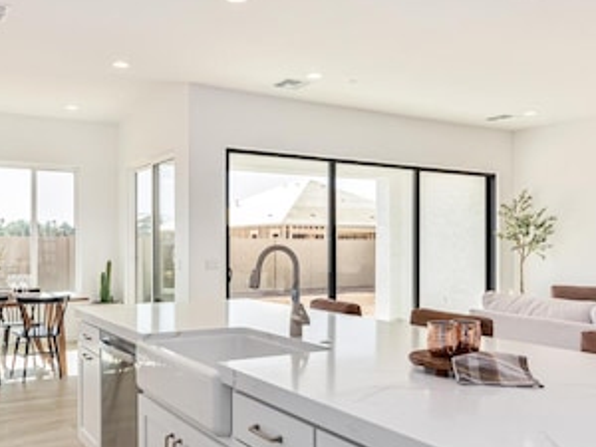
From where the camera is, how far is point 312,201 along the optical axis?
6.95 m

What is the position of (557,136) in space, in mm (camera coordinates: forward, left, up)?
(8252, -3376, 1129)

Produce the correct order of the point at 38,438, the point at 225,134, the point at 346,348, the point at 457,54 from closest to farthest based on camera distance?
the point at 346,348 < the point at 38,438 < the point at 457,54 < the point at 225,134

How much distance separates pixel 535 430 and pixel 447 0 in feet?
11.1

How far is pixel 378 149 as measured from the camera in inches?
291

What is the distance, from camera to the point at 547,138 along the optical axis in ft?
27.5

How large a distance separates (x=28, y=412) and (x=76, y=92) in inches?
134

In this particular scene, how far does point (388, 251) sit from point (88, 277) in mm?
3918

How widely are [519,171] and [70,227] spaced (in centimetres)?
620

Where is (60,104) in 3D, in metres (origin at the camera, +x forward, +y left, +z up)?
(6.68, 2.75, 1.36)

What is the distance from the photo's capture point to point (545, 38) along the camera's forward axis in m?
4.82

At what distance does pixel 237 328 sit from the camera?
8.73ft

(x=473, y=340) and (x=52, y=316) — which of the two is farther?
(x=52, y=316)

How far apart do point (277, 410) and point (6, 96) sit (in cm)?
594

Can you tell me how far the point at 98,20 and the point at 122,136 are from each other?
3.51m

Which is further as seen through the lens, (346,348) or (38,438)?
(38,438)

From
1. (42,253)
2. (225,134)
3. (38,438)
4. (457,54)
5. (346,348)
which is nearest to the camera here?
(346,348)

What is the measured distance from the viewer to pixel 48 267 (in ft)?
24.0

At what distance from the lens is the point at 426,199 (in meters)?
8.02

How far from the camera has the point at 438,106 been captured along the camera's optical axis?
279 inches

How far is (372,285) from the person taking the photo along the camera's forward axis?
765 centimetres

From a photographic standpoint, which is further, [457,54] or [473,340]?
[457,54]

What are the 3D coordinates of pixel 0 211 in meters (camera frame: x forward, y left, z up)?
(7.05, 3.68, 0.14)
